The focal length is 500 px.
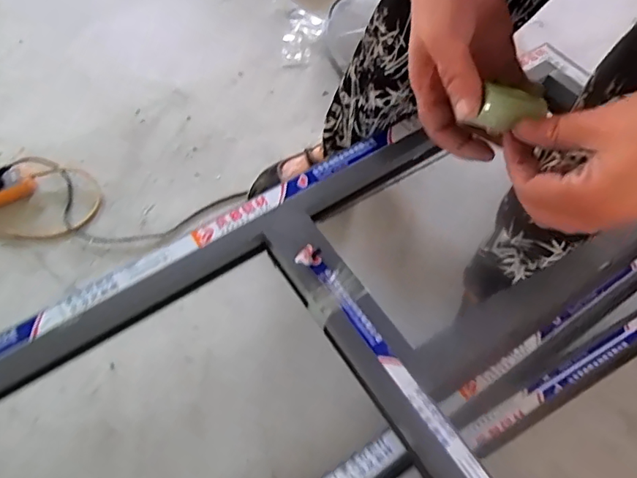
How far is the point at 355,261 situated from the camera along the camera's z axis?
950 millimetres

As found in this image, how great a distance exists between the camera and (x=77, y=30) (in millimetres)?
1293

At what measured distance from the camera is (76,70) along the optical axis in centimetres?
121.2

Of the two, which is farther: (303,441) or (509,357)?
(303,441)

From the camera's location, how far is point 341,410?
84.8cm

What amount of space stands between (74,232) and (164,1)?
0.764 metres

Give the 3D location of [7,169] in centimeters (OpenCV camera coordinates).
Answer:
(-63.1, -14.2, 97.4)

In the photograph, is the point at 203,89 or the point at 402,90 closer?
the point at 402,90

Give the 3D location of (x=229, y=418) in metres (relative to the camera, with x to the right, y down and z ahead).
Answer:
(-0.149, 0.298, 0.827)

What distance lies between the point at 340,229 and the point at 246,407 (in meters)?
0.381

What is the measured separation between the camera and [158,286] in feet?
2.356

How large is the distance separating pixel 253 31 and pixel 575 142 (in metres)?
1.146

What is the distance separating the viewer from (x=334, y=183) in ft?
2.662

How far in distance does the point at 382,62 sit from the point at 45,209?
0.740 m

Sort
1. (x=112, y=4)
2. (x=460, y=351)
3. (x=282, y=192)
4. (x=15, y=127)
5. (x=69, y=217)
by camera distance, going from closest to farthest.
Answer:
(x=460, y=351) → (x=282, y=192) → (x=69, y=217) → (x=15, y=127) → (x=112, y=4)

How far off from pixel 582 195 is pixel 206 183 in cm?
83.5

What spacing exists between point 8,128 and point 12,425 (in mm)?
685

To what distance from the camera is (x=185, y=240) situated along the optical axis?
0.735m

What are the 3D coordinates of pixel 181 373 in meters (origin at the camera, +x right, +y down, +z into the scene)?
(-0.236, 0.231, 0.846)

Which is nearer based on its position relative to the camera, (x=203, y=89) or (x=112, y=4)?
(x=203, y=89)

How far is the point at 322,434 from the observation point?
0.831 m

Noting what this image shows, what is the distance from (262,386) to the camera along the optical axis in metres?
0.856

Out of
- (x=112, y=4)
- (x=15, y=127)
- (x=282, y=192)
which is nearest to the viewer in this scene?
(x=282, y=192)
